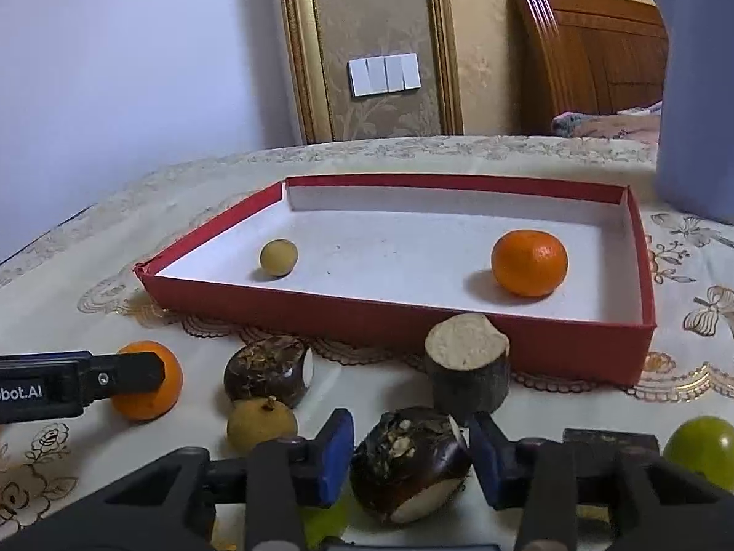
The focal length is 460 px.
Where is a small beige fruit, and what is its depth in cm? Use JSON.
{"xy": [277, 258], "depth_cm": 30.9}
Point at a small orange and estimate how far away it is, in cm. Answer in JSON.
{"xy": [527, 258], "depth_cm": 24.5}
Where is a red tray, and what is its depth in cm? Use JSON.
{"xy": [394, 250], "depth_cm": 33.1}
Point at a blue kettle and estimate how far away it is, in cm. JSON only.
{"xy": [732, 144], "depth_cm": 30.5}
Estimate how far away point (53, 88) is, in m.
0.702
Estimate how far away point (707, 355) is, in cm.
19.8
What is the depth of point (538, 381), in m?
0.202
